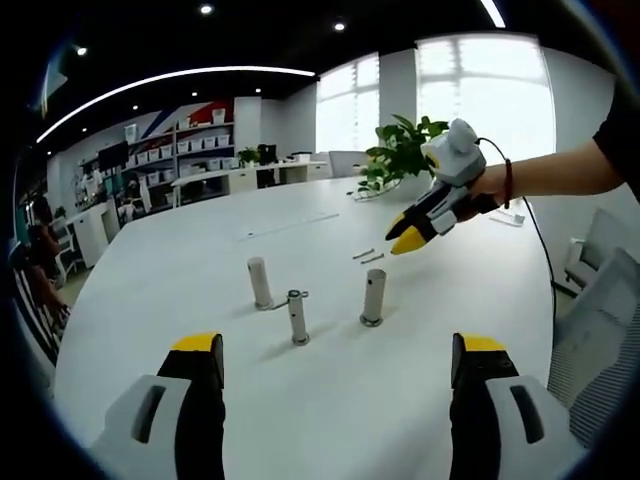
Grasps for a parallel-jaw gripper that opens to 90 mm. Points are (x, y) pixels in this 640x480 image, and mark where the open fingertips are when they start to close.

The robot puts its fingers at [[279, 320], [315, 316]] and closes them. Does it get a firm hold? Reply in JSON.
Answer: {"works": true}

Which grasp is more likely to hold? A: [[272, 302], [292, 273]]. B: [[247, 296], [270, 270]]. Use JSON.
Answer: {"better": "B", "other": "misses"}

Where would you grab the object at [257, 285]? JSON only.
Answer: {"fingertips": [[243, 286], [276, 279]]}

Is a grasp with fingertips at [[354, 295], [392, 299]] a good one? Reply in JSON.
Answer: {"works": true}

